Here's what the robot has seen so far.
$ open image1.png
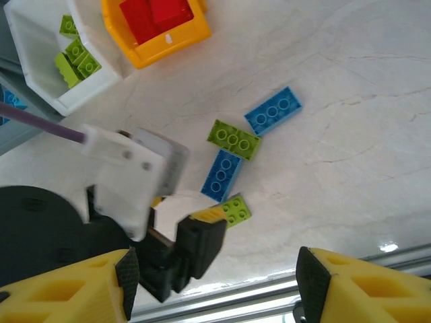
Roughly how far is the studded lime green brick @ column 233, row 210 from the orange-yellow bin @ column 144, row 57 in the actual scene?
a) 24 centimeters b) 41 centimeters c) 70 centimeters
a
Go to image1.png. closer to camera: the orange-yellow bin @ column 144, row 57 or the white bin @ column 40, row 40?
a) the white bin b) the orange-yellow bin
b
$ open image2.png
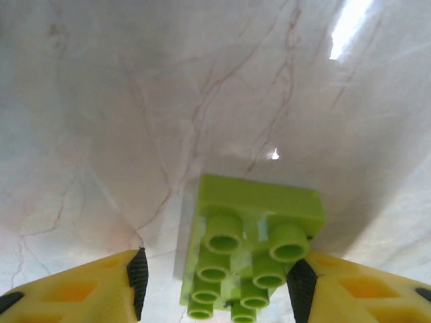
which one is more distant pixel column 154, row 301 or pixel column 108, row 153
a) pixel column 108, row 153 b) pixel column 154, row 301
b
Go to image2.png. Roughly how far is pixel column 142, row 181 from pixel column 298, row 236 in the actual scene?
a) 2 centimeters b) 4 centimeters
b
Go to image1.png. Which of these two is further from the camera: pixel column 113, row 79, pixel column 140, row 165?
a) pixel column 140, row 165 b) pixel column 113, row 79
b
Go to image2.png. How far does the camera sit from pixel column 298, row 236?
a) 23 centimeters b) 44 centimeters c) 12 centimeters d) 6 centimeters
d
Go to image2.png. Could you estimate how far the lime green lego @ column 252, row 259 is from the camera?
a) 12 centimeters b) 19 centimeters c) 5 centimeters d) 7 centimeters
d
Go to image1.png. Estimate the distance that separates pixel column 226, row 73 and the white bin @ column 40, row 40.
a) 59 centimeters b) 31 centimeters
b
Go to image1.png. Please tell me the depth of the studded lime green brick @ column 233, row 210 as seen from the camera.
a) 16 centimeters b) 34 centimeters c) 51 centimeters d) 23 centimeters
b
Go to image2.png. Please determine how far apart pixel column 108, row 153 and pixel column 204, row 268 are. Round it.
4 centimeters.
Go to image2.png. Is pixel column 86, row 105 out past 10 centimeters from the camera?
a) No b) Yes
a
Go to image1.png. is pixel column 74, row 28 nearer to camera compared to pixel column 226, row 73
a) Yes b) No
b
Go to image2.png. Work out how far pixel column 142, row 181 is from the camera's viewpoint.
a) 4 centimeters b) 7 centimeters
b
